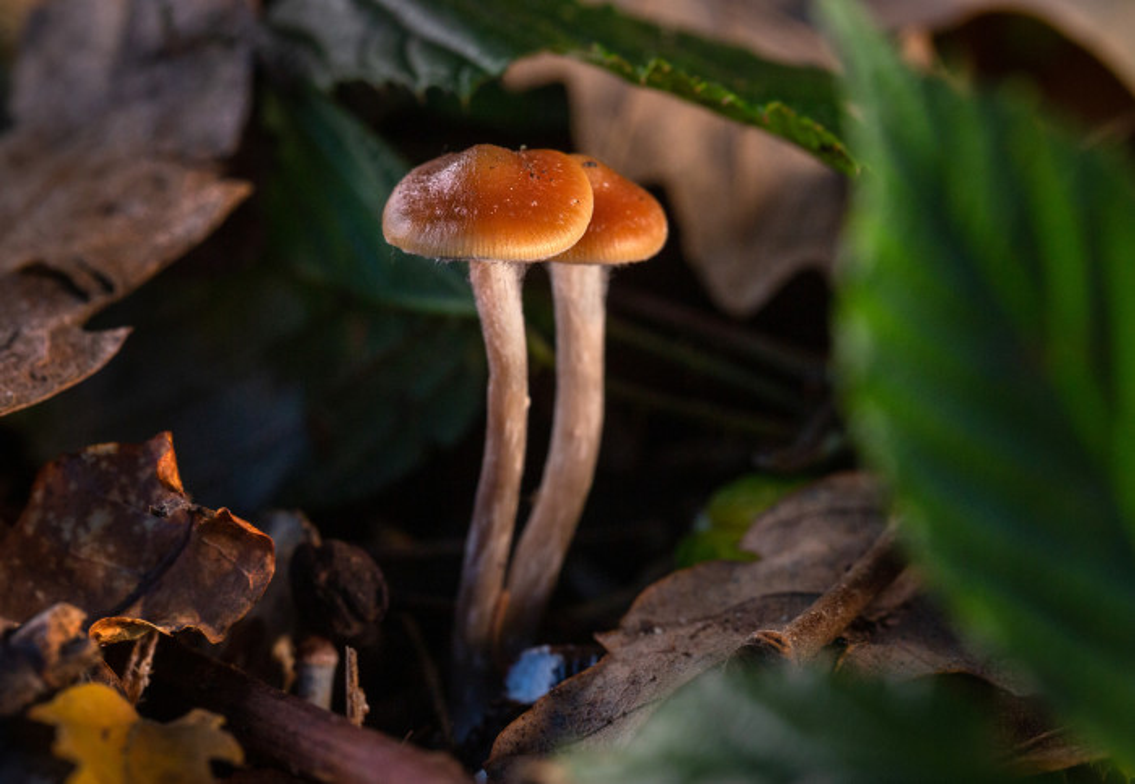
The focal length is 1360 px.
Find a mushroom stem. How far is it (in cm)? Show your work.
Position in the image: (492, 481)
Edges: (459, 737), (511, 264)
Size in pixels = sqrt((511 - 459)**2 + (737 - 264)**2) = 476 px
Real size ~ 5.5 cm
Distance = focal length * real size / size in pixels = 1360 * 5.5 / 476 = 15.7 cm
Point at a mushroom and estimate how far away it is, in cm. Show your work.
Position in the image: (495, 247)
Edges: (461, 732), (495, 149)
Size in pixels = sqrt((495 - 461)**2 + (732 - 149)**2) = 584 px
Real size ~ 6.0 cm
Distance = focal length * real size / size in pixels = 1360 * 6.0 / 584 = 14.0 cm
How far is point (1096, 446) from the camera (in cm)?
8.9
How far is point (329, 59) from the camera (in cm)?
19.4
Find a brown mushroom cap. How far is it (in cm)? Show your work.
Position in the image: (490, 204)
Edges: (383, 214), (591, 196)
Size in pixels = sqrt((591 - 383)**2 + (214 - 196)**2) = 209 px
Real size ~ 2.1 cm
Distance = focal length * real size / size in pixels = 1360 * 2.1 / 209 = 13.7 cm
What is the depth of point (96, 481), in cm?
14.2
